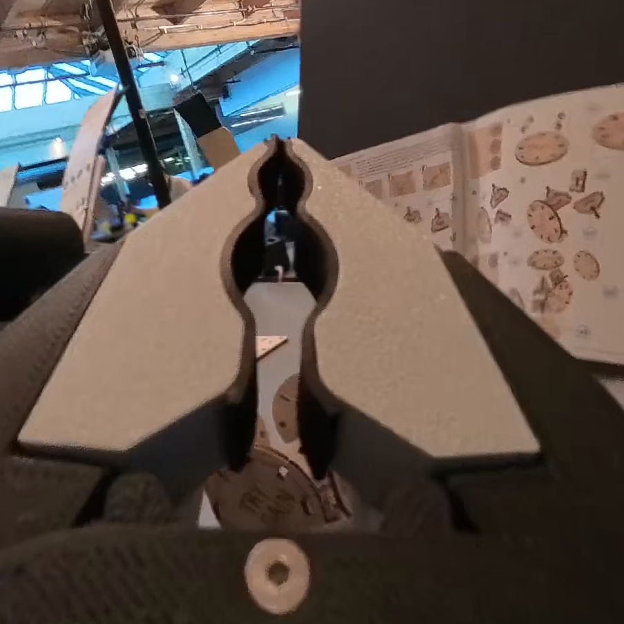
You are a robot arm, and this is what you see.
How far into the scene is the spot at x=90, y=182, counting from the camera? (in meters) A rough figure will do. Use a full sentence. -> The depth of the spot at x=90, y=182 is 1.33 m.
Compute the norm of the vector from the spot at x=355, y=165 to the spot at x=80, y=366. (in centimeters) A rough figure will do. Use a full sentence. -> Between the spot at x=355, y=165 and the spot at x=80, y=366, the distance is 47 cm.
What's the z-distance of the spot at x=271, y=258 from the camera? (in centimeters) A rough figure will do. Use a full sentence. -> Seen from the camera, the spot at x=271, y=258 lies at a depth of 87 cm.
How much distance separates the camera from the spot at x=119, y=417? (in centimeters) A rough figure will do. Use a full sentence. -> The camera is separated from the spot at x=119, y=417 by 7 cm.
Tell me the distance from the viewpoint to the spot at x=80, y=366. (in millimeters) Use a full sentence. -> Looking through the camera, the spot at x=80, y=366 is about 75 mm away.
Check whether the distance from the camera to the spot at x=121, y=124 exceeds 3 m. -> yes
